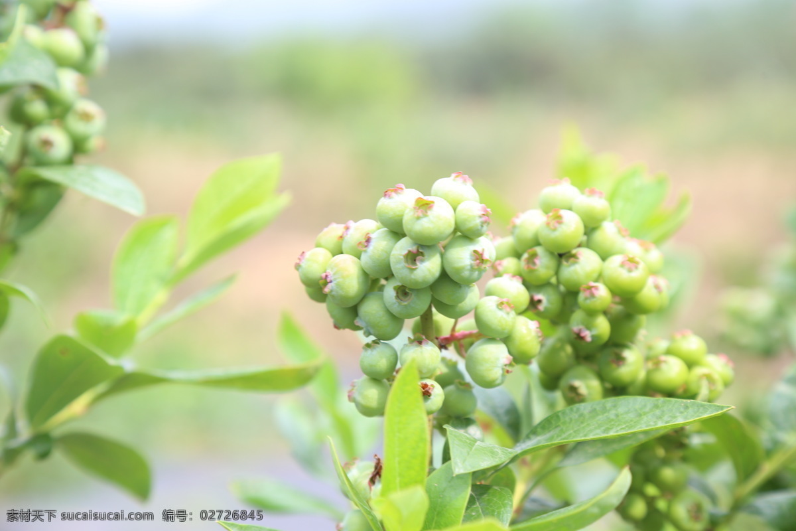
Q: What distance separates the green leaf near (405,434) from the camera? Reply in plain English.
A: That's 8.2 inches.
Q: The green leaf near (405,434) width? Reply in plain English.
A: 0.4 inches wide.
